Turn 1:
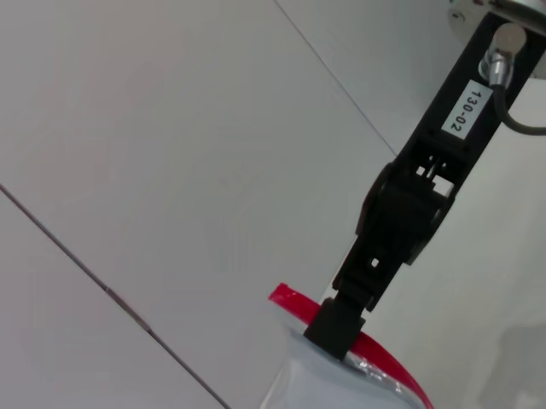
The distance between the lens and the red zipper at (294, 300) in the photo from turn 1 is 0.206 metres.
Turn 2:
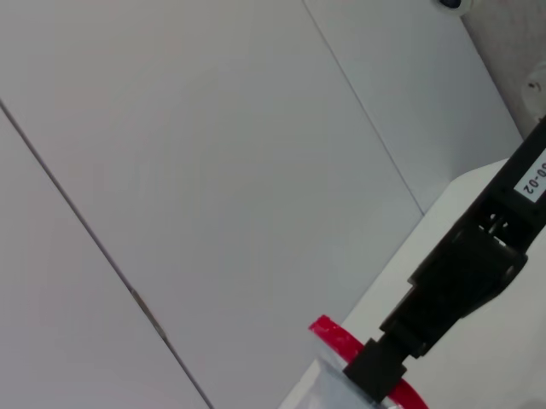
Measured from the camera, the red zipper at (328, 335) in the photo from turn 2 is 0.203 metres away.
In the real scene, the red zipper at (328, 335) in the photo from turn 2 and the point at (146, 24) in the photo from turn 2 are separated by 0.339 metres, point to point.
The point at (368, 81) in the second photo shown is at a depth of 0.612 metres.
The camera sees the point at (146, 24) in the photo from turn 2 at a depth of 0.443 metres.
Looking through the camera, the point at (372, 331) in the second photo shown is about 0.459 metres away.
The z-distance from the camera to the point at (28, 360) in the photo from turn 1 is 0.350 metres.
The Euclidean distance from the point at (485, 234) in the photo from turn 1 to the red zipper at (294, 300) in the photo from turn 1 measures 0.234 metres.
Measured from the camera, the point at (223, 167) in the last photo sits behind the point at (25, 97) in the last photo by 0.093 metres.
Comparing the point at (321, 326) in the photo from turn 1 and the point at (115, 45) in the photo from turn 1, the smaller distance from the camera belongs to the point at (321, 326) in the photo from turn 1.
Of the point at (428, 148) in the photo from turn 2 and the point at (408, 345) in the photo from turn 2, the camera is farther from the point at (428, 148) in the photo from turn 2.
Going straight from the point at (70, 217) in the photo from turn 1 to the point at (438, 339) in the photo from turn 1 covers 0.272 metres.
